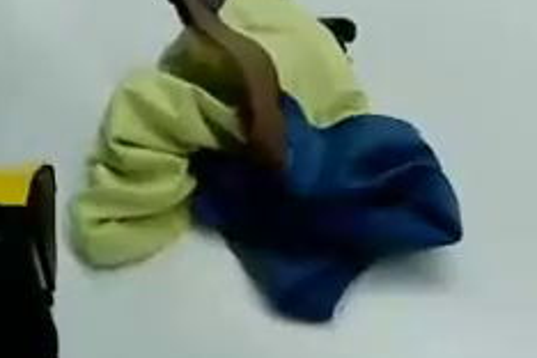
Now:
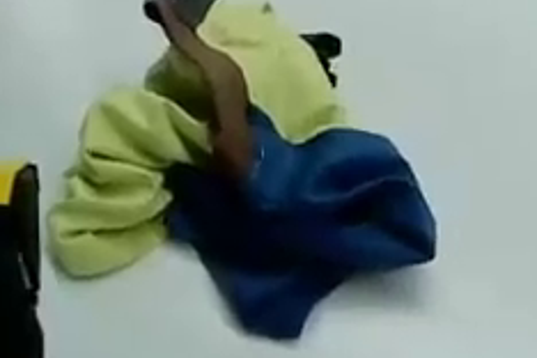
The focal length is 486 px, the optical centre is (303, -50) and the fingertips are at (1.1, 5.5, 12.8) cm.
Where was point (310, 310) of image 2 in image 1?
[341, 293]
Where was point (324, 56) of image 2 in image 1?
[342, 40]
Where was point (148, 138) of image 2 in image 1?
[174, 125]
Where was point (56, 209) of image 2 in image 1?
[79, 198]
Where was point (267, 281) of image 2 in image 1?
[300, 265]
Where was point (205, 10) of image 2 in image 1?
out of view
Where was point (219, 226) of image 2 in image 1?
[244, 210]
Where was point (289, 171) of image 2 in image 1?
[321, 156]
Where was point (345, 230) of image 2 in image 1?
[375, 214]
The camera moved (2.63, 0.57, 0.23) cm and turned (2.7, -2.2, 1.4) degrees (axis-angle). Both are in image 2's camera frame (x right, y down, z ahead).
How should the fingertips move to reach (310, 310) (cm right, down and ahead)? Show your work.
Match in image 1: (341, 293)
Lens distortion: too large to triangulate
Estimated depth ≈ 17.5 cm
Right of the camera ≈ 0.3 cm
Down from the camera ≈ 16.3 cm
Offset = (right, down, depth) - fingertips = (0.3, 16.3, 17.5) - (1.1, 5.5, 12.8) = (-0.8, 10.8, 4.7) cm
Would closing now pinch that exact spot? no
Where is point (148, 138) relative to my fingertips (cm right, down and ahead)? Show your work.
Match in image 1: (174, 125)
Lens distortion: too large to triangulate
Estimated depth ≈ 23.9 cm
Right of the camera ≈ -8.4 cm
Down from the camera ≈ 10.2 cm
Offset = (right, down, depth) - fingertips = (-8.4, 10.2, 23.9) - (1.1, 5.5, 12.8) = (-9.5, 4.7, 11.1) cm
Would closing now pinch that exact spot? no
